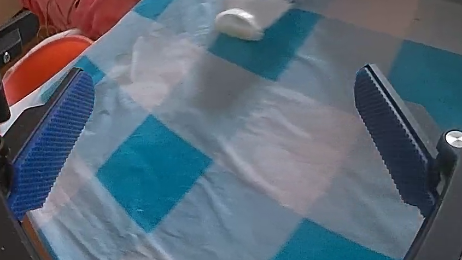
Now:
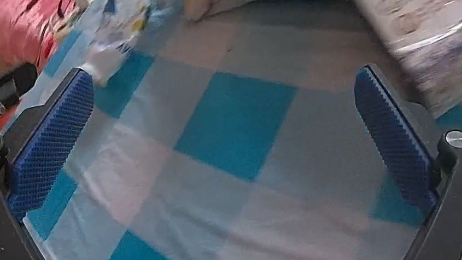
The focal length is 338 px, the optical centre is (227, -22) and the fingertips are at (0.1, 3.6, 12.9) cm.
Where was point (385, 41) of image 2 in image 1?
out of view
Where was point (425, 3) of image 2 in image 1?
out of view
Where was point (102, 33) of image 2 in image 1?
out of view
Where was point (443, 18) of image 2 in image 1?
out of view
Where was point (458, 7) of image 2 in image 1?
out of view
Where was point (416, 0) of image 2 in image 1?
out of view
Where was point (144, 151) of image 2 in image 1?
[325, 122]
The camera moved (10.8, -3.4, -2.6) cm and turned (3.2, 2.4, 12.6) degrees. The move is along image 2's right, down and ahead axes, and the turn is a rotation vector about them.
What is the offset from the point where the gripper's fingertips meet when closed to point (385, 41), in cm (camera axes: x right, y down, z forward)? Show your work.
In image 1: out of view, so can't triangulate
Depth by eye ≈ 13.0 cm
Right of the camera ≈ 6.7 cm
Down from the camera ≈ 2.7 cm
From the fingertips = (right, down, depth) − fingertips = (6.7, 2.7, 13.0) − (0.1, 3.6, 12.9) = (6.6, -0.9, 0.1) cm
Between the fingers? no
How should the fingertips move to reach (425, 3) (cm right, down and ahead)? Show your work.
In image 1: out of view, so can't triangulate
Depth by eye ≈ 12.9 cm
Right of the camera ≈ 8.6 cm
Down from the camera ≈ 1.1 cm
From the fingertips = (right, down, depth) − fingertips = (8.6, 1.1, 12.9) − (0.1, 3.6, 12.9) = (8.5, -2.5, 0.0) cm
Between the fingers? no
